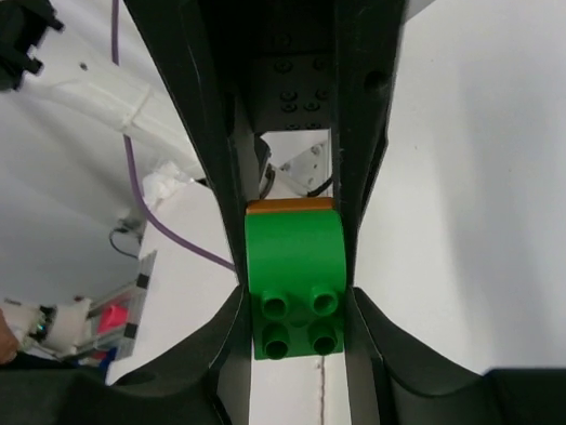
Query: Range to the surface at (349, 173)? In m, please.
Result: Somewhere near 0.148 meters.
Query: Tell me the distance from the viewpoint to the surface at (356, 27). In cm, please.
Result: Roughly 12.6 centimeters from the viewpoint.
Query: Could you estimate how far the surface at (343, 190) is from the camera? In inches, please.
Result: 5.9 inches.
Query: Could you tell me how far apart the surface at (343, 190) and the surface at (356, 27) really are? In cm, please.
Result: They're about 5.2 centimeters apart.
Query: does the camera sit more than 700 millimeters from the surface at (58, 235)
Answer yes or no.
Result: yes
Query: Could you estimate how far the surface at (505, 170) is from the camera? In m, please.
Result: Depth: 0.394 meters.
